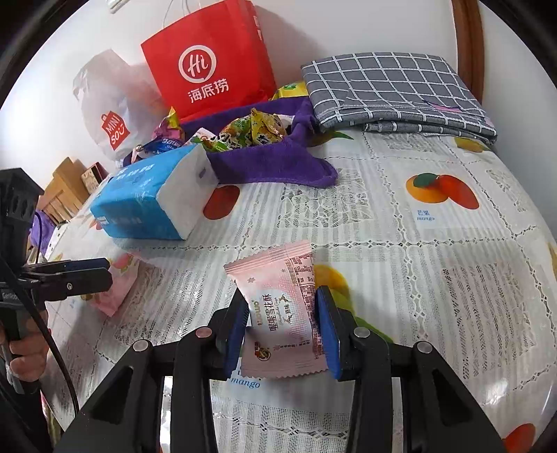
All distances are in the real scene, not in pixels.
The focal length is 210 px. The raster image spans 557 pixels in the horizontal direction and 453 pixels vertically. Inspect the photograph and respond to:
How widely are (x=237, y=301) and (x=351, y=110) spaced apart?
0.272 meters

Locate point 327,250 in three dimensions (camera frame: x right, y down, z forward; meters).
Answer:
(0.030, 0.009, 0.147)

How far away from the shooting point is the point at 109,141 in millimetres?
383

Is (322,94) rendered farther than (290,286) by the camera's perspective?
Yes

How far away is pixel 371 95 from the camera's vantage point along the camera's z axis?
0.266 metres

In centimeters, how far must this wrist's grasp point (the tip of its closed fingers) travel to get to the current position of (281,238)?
4.9

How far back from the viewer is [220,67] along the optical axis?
0.291 metres

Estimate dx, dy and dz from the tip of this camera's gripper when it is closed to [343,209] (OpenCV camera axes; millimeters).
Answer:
(48, -59, 40)

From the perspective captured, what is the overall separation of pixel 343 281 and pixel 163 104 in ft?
1.783

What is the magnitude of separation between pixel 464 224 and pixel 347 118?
0.192 meters

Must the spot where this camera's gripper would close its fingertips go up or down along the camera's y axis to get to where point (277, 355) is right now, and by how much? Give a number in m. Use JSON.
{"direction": "down", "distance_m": 0.026}

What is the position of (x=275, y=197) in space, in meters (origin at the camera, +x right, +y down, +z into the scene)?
(-0.007, -0.037, 0.197)

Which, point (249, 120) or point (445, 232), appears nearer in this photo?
point (445, 232)

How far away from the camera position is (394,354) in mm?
67

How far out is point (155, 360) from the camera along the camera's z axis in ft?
0.207

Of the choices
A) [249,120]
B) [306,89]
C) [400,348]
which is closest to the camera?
[400,348]

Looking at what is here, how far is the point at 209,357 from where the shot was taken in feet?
0.224

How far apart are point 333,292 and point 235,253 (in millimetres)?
80

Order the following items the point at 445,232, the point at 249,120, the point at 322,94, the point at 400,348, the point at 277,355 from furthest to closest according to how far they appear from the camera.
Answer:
the point at 322,94
the point at 249,120
the point at 445,232
the point at 277,355
the point at 400,348

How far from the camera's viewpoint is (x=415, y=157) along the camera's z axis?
0.661 ft

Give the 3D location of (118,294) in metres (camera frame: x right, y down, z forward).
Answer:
(-0.142, 0.049, 0.140)

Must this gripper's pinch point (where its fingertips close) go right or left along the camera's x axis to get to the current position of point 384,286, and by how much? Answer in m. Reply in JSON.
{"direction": "right", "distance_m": 0.061}

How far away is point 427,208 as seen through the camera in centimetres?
15.0

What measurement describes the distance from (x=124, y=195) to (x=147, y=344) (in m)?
0.163

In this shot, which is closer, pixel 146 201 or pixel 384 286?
pixel 384 286

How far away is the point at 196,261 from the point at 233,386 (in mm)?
103

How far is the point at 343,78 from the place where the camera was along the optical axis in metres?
0.298
